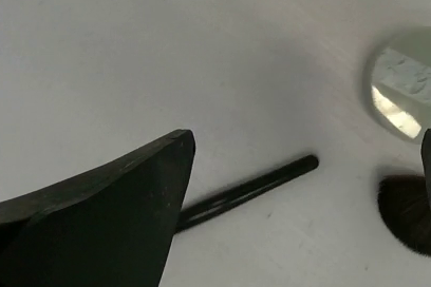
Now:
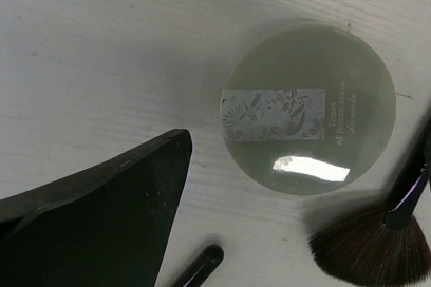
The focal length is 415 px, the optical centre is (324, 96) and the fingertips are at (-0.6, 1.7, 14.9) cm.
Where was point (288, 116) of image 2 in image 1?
[415, 80]
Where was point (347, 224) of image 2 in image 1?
[410, 179]
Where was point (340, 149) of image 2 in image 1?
out of view
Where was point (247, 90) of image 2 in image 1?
[400, 53]
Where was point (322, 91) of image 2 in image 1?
out of view
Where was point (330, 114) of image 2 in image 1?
out of view
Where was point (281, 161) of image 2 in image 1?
[394, 109]
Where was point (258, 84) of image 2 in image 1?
[408, 53]
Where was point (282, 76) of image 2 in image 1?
[423, 55]
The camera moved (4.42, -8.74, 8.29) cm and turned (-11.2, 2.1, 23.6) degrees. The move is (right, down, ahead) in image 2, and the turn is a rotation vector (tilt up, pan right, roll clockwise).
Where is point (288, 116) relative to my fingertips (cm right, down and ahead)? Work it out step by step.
Same point in image 1: (415, 80)
Lens distortion: small
With the camera's turn undone = (415, 80) rotated by (11.2, -2.1, -23.6) degrees = (371, -34)
Parallax in y = -34 - 116 = -150 px
Pixels from centre = -34 - 96 = -130 px
Depth = (focal length * move down - pixels from centre * move ahead) / parallax = (415 * (-8.74) - (-130) * 8.29) / (-150) = (-3627.1 - (-1077.7)) / (-150) = -2549.4 / (-150) = 17.0 cm
Right of the camera = (x - centre x) * depth / focal length = (288 - 324) * 17.0 / 415 = -1.5 cm
Down from the camera = (y - centre y) * depth / focal length = (116 - 96) * 17.0 / 415 = 0.8 cm
From the fingertips = (right, down, depth) - fingertips = (-1.5, 0.8, 17.0) - (-0.6, 1.7, 14.9) = (-0.9, -0.9, 2.1) cm
Would the fingertips close on that exact spot? no
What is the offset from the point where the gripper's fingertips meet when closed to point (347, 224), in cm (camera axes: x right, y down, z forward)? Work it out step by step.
Same point in image 1: (410, 179)
Lens distortion: small
With the camera's turn undone = (410, 179) rotated by (11.2, -2.1, -23.6) degrees = (403, 61)
Parallax in y = 61 - 224 = -163 px
Pixels from centre = 61 - 96 = -35 px
Depth = (focal length * move down - pixels from centre * move ahead) / parallax = (415 * (-8.74) - (-35) * 8.29) / (-163) = (-3627.1 - (-290.15)) / (-163) = -3336.95 / (-163) = 20.5 cm
Right of the camera = (x - centre x) * depth / focal length = (347 - 324) * 20.5 / 415 = 1.1 cm
Down from the camera = (y - centre y) * depth / focal length = (224 - 96) * 20.5 / 415 = 6.3 cm
From the fingertips = (right, down, depth) - fingertips = (1.1, 6.3, 20.5) - (-0.6, 1.7, 14.9) = (1.7, 4.6, 5.6) cm
Would the fingertips close on that exact spot? no
